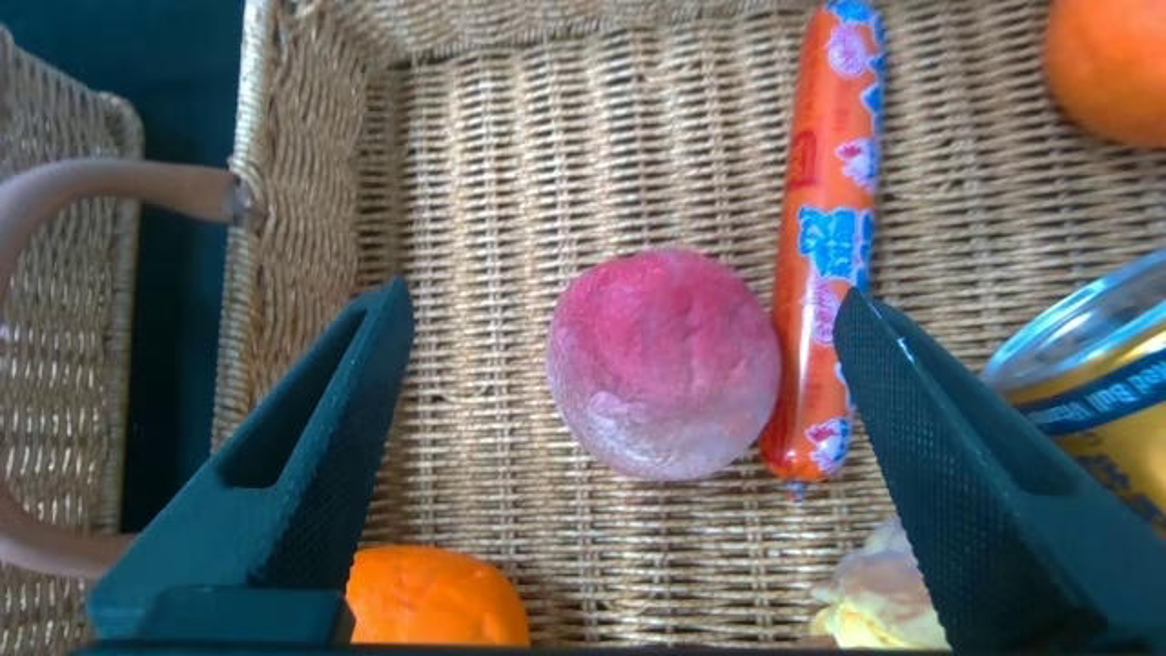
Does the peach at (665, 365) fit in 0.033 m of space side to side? no
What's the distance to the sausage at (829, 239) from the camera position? 18.9 cm
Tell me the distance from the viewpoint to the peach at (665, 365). 16.0 cm
